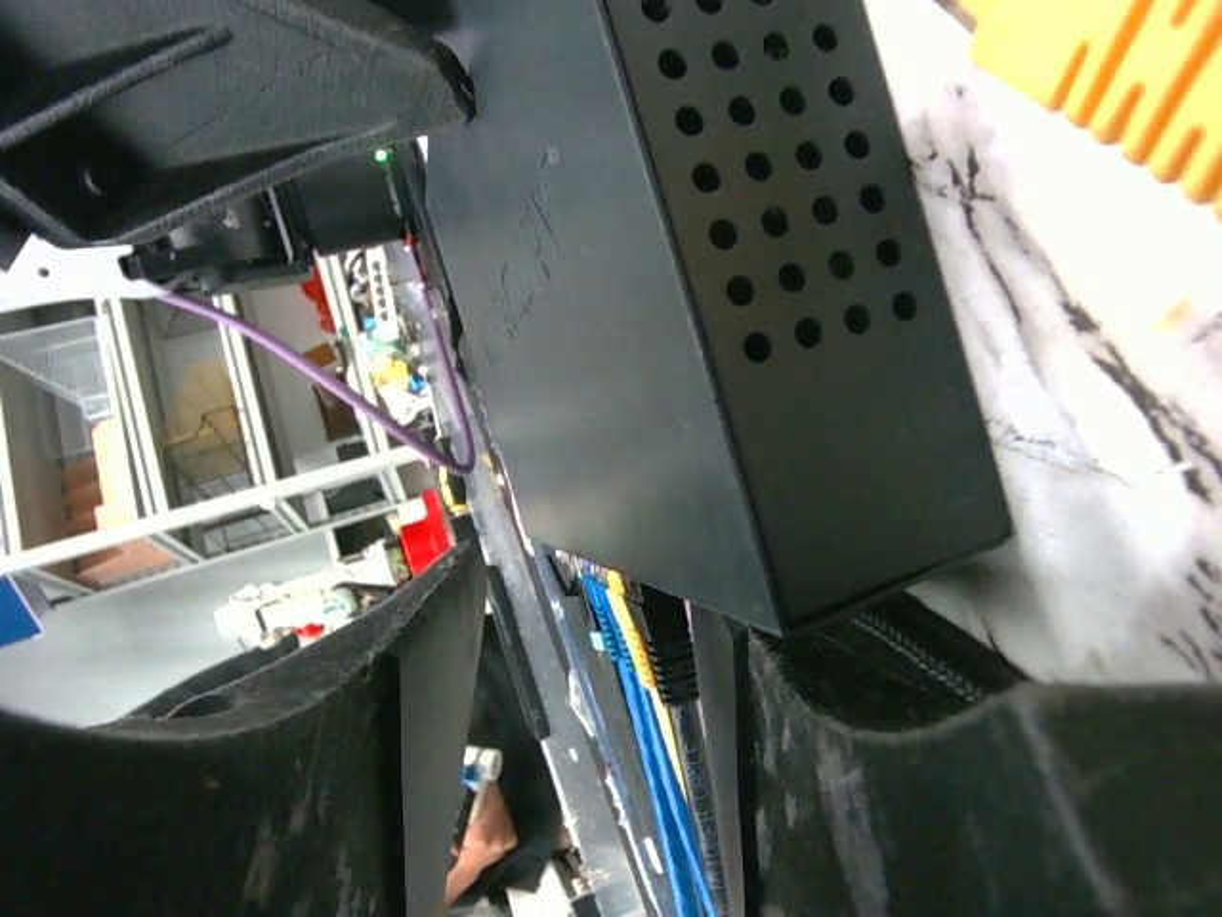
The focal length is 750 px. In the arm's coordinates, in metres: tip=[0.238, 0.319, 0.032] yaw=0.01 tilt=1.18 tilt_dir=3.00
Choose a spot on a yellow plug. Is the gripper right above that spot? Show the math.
Yellow plug: at (1131, 67)
Going straight down, the gripper lands at: (587, 561)
Gap right in the image ≈ 0.058 m
Gap up in the image ≈ 0.100 m
Image right, in the arm's axes = (cos(yaw), sin(yaw)) = (cos(0.01), sin(0.01)) = (1.000, 0.010)
Image up, in the arm's axes = (-sin(yaw), cos(yaw)) = (-0.010, 1.000)
Move = gap right × image right + gap up × image up = 0.058 × (1.000, 0.010) + 0.100 × (-0.010, 1.000) = (0.057, 0.101) m
New position = tip + move = (0.238, 0.319) + (0.057, 0.101) = (0.295, 0.420) m
Distance to move = √(0.057² + 0.101²) = 0.116 m
Lined up (within 0.02 m)? 0.116 ≥ 0.02, so no
